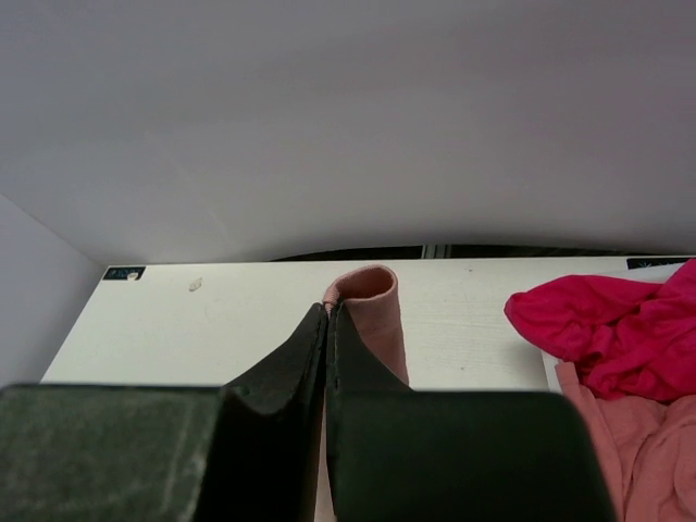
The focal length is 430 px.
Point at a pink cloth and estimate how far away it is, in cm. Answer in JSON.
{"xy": [626, 332], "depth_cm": 45.7}
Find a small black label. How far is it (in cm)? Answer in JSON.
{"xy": [114, 272], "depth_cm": 92.3}
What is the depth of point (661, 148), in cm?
45.9
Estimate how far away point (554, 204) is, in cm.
57.3
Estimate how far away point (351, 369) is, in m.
0.09
